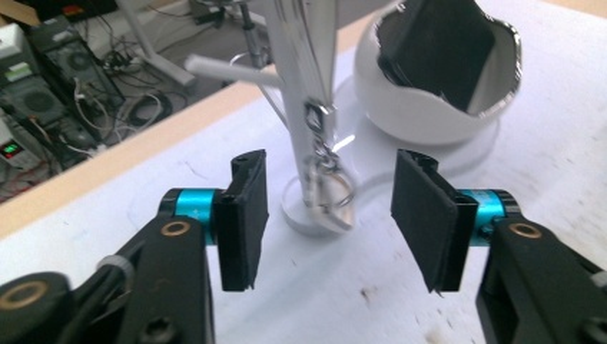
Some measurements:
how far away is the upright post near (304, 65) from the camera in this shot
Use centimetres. 15
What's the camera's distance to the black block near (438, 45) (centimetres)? 23
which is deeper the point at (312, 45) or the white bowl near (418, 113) white bowl near (418, 113)
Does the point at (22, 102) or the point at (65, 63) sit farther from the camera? point at (65, 63)
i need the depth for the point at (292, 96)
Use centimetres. 17
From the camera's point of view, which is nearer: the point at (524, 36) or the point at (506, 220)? point at (506, 220)
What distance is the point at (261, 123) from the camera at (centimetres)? 35
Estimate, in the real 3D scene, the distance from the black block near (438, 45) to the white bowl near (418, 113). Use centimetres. 5
